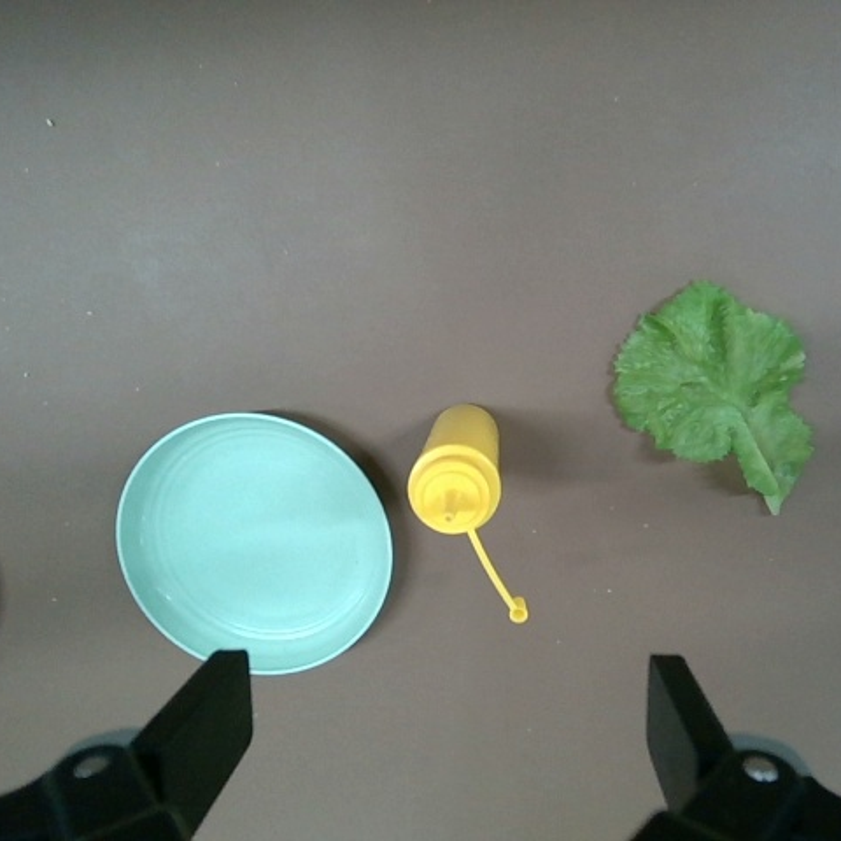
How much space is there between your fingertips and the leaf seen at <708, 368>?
approx. 345 mm
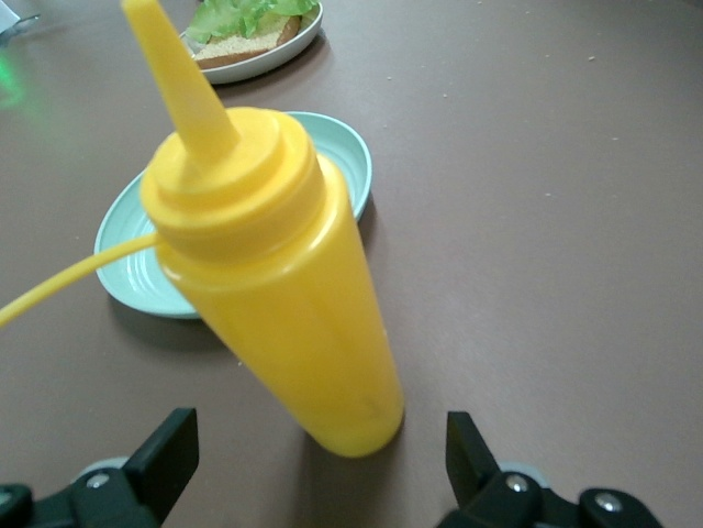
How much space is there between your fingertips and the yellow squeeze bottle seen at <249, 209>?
approx. 111 mm
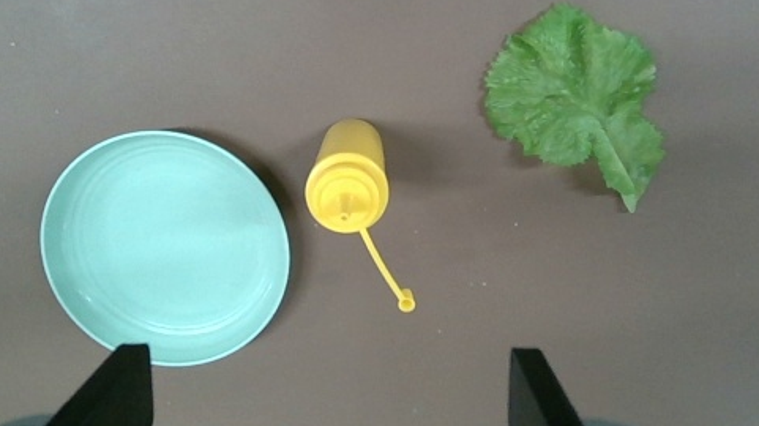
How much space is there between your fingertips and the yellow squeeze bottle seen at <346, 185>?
approx. 176 mm
